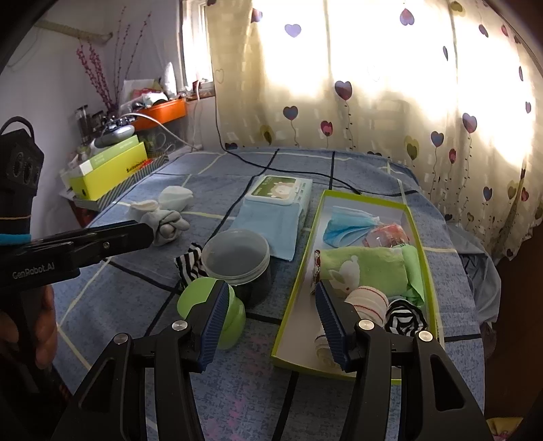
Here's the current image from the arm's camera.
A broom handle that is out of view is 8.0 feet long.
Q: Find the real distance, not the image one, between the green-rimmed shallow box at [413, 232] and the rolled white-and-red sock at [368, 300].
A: 16.7 centimetres
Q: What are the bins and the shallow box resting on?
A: A bluish-grey cloth with stripes.
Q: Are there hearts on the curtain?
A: Yes, there are.
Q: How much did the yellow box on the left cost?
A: The photo can't show that.
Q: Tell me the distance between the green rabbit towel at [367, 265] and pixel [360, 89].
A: 53.1 centimetres
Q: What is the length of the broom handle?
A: The broom handle is 8.0 feet long.
